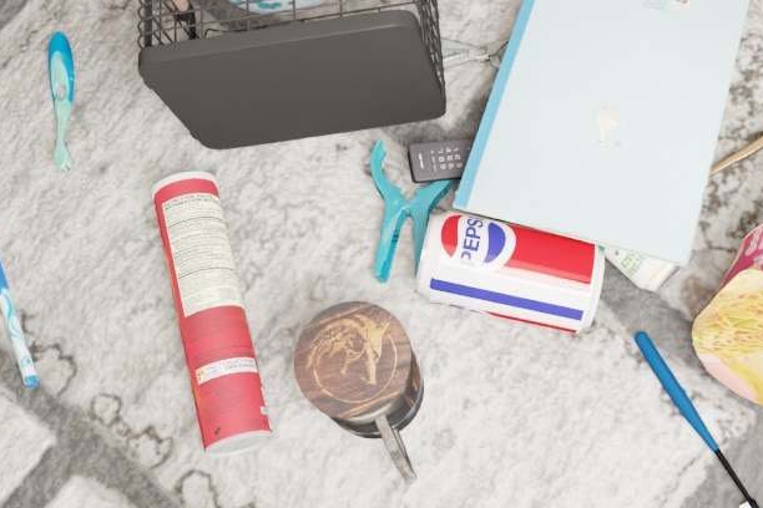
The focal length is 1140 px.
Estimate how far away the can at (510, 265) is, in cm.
85.4
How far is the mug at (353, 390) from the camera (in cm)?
81.3
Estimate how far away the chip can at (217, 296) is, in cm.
87.5
